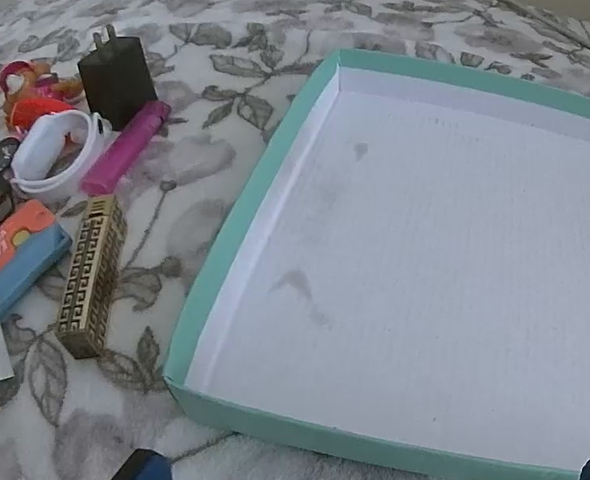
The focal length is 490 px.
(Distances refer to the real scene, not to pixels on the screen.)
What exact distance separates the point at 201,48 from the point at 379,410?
1.045ft

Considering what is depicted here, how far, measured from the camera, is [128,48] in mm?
285

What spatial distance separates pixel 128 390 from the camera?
0.180m

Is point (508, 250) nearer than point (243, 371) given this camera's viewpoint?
No

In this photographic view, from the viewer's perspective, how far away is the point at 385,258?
0.212m

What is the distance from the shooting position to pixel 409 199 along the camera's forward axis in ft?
0.774

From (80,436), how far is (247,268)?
100 millimetres

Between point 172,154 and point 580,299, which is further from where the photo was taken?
point 172,154

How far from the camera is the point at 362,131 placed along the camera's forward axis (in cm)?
27.6

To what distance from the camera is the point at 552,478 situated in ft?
0.402

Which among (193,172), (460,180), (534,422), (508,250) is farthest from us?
(193,172)

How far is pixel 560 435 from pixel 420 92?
8.46 inches

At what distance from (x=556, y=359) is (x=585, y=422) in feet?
0.095

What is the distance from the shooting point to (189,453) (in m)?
0.161

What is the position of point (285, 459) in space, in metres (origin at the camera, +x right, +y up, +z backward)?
(-0.005, -0.075, -0.157)

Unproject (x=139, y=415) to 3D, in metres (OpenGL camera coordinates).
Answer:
(-0.061, -0.064, -0.172)

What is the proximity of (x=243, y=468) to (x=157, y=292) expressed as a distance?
89 millimetres

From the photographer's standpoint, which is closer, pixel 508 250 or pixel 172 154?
pixel 508 250

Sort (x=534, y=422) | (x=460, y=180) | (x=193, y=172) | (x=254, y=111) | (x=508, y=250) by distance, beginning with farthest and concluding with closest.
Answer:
(x=254, y=111), (x=193, y=172), (x=460, y=180), (x=508, y=250), (x=534, y=422)

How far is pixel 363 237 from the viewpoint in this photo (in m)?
0.221

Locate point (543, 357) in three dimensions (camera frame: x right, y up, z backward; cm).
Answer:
(9.8, -4.5, -17.3)

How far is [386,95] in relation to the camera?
295 millimetres

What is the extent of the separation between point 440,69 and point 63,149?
23.7 centimetres
